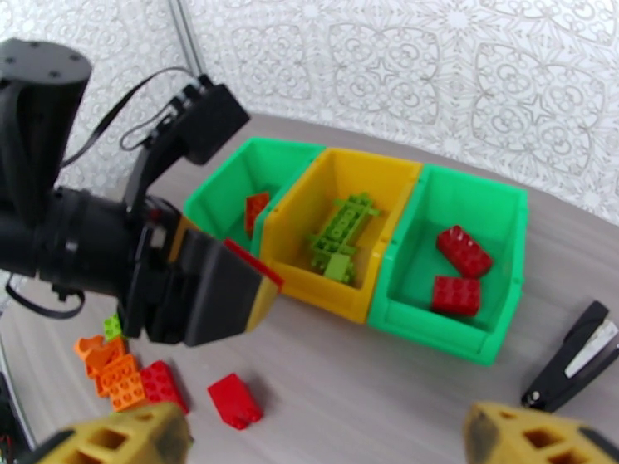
(1) Which is the farther of the orange lego located at (253, 202) and the green bin located at (490, 209) from the gripper's fingertips?
Solution: the orange lego
(2) With respect to the gripper's fingertips, which is closer: the yellow bin located at (342, 174) or the black stapler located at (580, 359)?
Solution: the black stapler
